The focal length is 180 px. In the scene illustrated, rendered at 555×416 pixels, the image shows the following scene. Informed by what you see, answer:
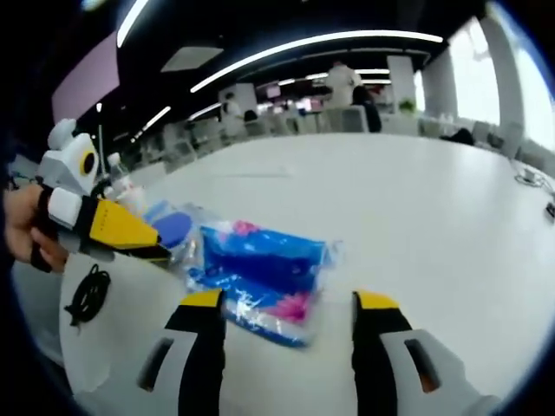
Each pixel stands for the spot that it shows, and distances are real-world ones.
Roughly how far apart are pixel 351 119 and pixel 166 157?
447.6 cm

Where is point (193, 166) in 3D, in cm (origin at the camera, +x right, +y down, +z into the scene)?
(-43.6, -21.0, 77.2)

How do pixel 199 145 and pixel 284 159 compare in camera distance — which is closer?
pixel 284 159

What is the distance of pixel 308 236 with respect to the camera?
20.3 centimetres

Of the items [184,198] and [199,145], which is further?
[199,145]

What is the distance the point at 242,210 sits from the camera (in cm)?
28.7

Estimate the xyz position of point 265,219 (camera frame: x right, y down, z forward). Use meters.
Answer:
(-0.028, 0.011, 0.251)

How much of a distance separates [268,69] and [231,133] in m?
2.53

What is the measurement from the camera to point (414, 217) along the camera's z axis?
0.630 ft

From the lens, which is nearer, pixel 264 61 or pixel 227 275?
pixel 227 275

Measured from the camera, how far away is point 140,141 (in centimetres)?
349.8

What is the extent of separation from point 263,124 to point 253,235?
294.7 centimetres

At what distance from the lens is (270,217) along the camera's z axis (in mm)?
252

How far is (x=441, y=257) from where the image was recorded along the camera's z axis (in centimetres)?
12.9

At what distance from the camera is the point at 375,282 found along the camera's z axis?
0.13m

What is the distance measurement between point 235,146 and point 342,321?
111.8cm

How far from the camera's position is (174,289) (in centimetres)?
15.8

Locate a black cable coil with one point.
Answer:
(87, 290)
